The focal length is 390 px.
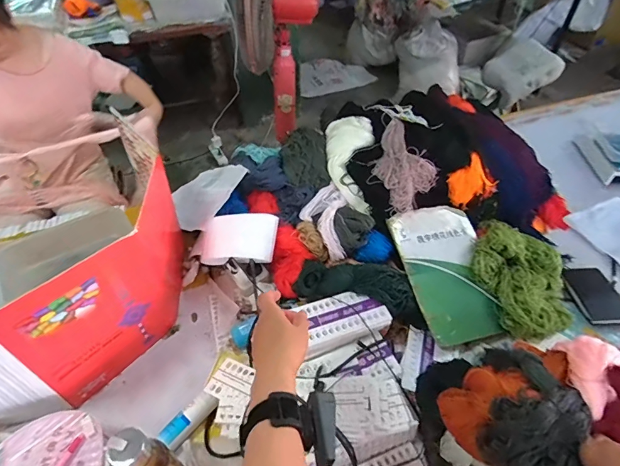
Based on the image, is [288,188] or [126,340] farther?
[288,188]

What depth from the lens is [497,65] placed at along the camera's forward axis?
2444 mm

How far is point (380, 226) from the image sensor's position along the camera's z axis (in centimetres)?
91.7

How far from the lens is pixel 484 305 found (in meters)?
0.851

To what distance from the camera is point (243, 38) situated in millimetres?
1224

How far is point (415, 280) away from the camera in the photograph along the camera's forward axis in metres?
0.843

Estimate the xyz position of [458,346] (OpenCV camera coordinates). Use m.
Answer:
(0.309, 0.236, 0.820)

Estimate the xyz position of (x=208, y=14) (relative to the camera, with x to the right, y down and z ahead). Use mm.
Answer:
(-483, -1041, 1854)

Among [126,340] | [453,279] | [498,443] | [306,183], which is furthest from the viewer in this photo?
[306,183]

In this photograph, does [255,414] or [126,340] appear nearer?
[255,414]

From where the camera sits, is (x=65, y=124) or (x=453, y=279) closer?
(x=453, y=279)

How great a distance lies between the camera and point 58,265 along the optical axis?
36.04 inches

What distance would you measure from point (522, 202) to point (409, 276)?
0.461 metres

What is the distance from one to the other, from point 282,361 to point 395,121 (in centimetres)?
77.6

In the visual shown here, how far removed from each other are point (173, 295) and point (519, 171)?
3.095ft

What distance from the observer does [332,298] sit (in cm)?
80.6

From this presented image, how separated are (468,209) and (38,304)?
0.930m

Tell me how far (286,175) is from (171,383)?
543mm

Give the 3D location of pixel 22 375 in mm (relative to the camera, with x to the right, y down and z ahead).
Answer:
(-475, 235, 640)

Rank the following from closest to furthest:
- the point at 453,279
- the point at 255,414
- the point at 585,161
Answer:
the point at 255,414 → the point at 453,279 → the point at 585,161

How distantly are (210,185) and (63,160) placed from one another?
1.872 feet

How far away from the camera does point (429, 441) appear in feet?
2.251

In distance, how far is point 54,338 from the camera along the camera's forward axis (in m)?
0.633
